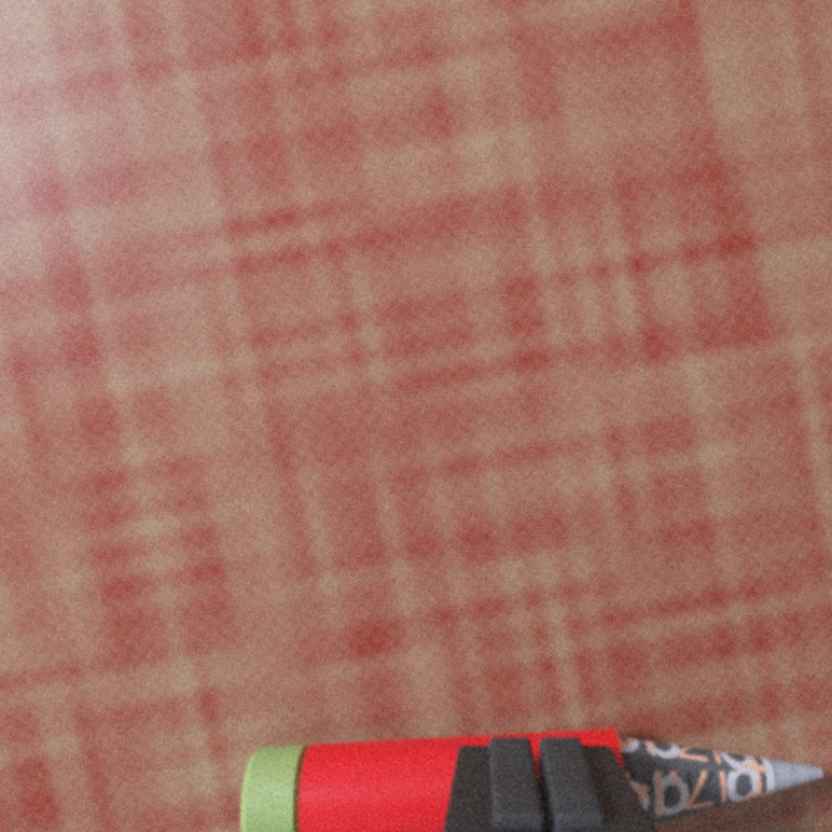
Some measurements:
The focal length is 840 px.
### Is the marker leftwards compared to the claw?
yes

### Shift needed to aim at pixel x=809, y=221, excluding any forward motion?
5 centimetres right; 9 centimetres up

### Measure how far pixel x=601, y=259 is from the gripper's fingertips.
9 centimetres

